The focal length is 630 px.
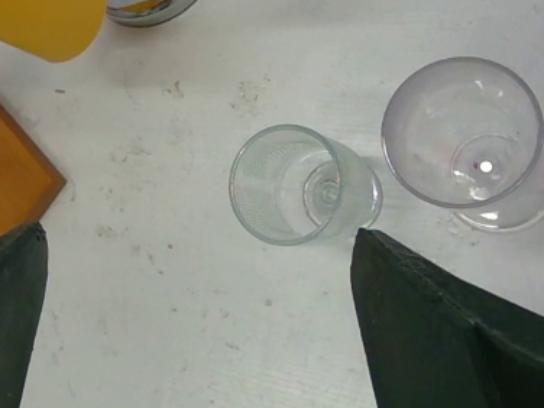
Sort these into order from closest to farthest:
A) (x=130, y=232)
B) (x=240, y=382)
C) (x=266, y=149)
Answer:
(x=266, y=149) → (x=240, y=382) → (x=130, y=232)

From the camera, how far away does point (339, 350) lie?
45.2 cm

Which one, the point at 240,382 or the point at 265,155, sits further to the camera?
the point at 240,382

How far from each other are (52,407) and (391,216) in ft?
1.106

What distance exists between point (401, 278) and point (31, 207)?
1.598 ft

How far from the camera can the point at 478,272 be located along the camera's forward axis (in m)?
0.421

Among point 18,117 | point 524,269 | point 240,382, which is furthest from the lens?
point 18,117

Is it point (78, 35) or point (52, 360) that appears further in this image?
point (52, 360)

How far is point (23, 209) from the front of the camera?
544mm

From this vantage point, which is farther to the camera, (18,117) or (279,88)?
(18,117)

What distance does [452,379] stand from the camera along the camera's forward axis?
0.311ft

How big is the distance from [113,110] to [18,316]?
43.3 centimetres

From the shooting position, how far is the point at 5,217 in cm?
55.1

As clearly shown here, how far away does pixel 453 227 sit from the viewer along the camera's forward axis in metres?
0.427

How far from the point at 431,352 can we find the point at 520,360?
0.087 ft

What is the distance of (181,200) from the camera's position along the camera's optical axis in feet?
1.660

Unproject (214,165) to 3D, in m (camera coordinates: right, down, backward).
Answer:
(-0.046, -0.031, -0.496)

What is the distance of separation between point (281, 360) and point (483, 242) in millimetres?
164

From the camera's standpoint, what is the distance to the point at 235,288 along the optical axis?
19.06 inches

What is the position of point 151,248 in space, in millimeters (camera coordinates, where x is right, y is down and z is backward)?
(-100, 36, -514)

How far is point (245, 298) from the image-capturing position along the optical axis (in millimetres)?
480

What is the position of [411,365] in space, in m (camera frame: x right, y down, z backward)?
(0.024, 0.027, -0.113)

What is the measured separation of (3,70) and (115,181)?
180 millimetres
